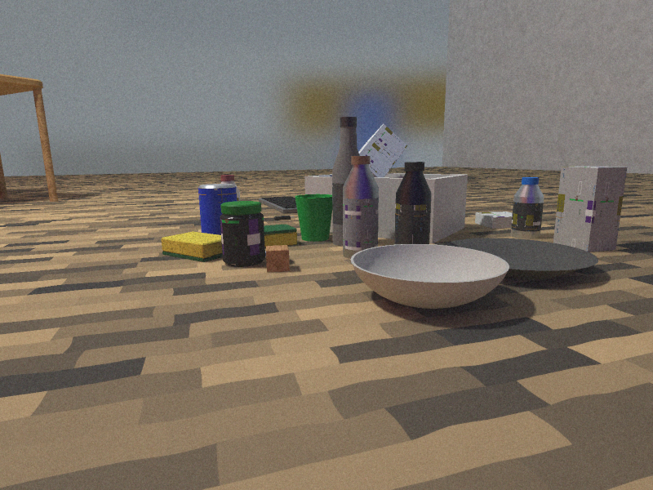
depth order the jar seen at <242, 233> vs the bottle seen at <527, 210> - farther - The bottle.
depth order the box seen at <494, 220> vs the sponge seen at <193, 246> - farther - The box.
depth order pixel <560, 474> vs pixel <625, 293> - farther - Pixel <625, 293>.
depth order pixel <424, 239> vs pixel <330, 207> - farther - Pixel <330, 207>.
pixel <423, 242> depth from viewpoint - 62 cm.
